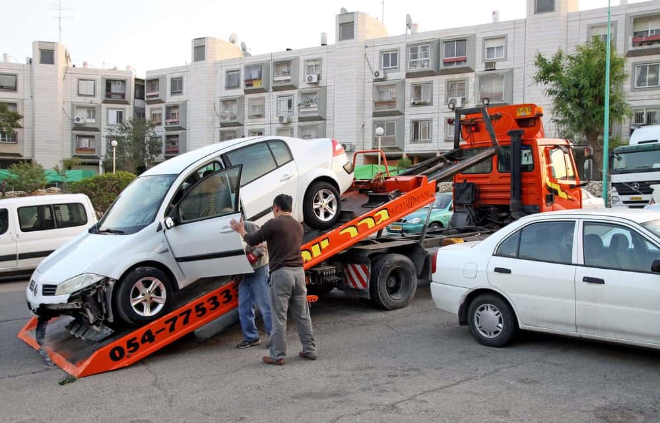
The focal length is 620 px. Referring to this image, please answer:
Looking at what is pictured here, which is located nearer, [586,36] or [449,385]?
[449,385]

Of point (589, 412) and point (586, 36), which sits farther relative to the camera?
point (586, 36)

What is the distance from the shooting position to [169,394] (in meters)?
5.66

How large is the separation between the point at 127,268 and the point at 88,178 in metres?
15.9

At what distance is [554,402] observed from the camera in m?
5.06

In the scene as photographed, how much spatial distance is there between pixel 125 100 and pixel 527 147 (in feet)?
173

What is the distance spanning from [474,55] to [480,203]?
29.7 meters

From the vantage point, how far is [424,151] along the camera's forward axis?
4125 centimetres

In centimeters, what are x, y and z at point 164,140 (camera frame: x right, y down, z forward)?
(-1485, -635, 5509)

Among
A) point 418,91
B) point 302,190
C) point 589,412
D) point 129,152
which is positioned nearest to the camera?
point 589,412

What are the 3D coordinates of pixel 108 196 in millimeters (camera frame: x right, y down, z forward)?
(-7468, -501, 20766)

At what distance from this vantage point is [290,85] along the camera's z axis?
46344mm

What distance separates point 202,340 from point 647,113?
33.9m

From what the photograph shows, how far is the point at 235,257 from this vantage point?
703 cm

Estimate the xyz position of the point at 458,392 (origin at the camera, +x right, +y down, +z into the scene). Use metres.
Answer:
(1.13, 1.59, 5.41)

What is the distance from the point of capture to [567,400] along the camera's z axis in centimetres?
510

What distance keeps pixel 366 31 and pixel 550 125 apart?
15.0m

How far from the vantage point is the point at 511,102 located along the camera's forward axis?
3841 centimetres

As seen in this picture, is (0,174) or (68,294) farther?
(0,174)

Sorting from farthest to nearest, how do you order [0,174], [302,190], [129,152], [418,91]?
[129,152] > [418,91] > [0,174] > [302,190]

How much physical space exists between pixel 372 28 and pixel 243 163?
39060 millimetres

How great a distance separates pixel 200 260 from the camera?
7.17 metres

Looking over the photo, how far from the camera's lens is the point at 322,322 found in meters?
8.60
